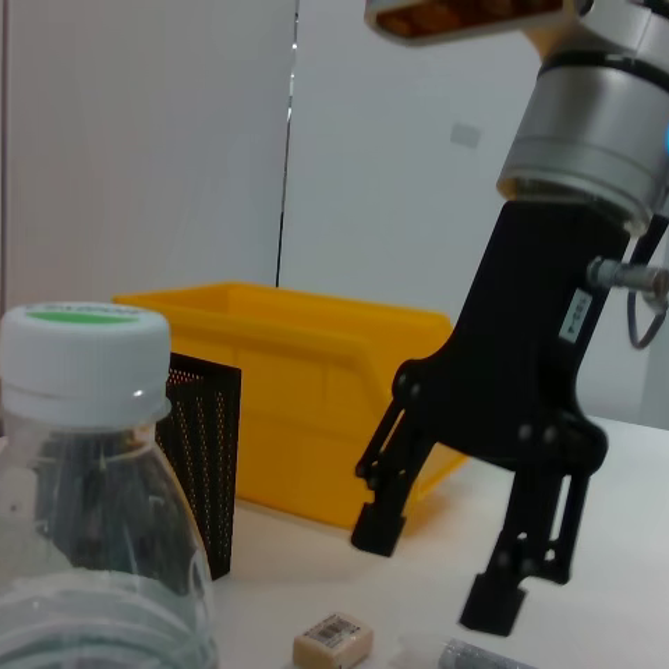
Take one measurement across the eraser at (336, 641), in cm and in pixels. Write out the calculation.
Physical size ≈ 3.6 cm
Edge pixels: (294, 641), (372, 641)
Size in pixels = 372 - 294 = 78 px
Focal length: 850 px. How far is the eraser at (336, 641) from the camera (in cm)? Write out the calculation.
Distance from the camera = focal length × physical size / size in pixels = 850 × 3.6 / 78 = 39.2 cm
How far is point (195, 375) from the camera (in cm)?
44.4
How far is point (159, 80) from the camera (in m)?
0.73
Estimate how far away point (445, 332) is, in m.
0.59
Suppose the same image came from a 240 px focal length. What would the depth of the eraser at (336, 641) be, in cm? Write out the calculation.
Distance from the camera = focal length × physical size / size in pixels = 240 × 3.6 / 78 = 11.1 cm
